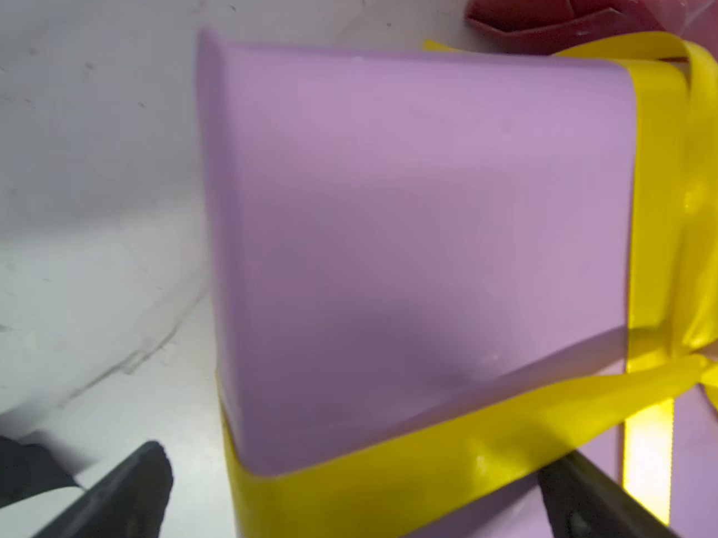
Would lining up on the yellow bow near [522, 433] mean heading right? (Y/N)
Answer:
Y
